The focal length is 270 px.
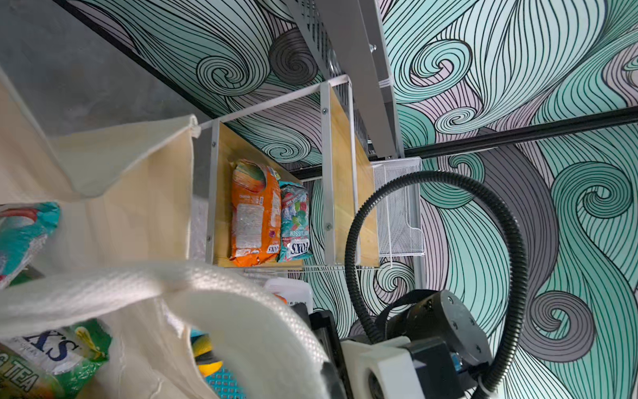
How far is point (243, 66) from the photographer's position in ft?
1.77

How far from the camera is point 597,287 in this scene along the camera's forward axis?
0.67 metres

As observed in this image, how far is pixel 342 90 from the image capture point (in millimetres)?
332

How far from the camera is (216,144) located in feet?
1.26

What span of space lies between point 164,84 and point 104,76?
110mm

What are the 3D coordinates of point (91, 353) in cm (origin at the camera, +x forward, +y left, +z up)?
(22.6, 20.8, -13.1)

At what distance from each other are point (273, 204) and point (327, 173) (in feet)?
0.57

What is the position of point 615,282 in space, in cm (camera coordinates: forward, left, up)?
(66.1, -70.9, -18.8)

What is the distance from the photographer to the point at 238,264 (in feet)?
1.27

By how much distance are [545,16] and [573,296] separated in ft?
1.99

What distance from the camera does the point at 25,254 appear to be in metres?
0.19

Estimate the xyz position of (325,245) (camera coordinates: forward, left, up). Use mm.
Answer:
(284, -6, -47)

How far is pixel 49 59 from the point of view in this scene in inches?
13.58

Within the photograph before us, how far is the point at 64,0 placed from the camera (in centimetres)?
38.6

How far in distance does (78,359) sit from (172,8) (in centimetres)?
45.5

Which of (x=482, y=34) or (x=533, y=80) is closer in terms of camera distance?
(x=482, y=34)

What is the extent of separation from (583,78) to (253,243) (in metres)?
0.75

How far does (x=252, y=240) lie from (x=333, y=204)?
0.17 metres

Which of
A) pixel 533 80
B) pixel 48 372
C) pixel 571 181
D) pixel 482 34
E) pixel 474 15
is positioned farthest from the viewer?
pixel 571 181

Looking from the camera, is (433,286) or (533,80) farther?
(433,286)

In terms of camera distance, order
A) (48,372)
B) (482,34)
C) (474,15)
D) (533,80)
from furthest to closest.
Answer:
(533,80)
(482,34)
(474,15)
(48,372)

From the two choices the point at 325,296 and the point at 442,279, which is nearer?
the point at 442,279

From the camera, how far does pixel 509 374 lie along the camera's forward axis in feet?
2.23
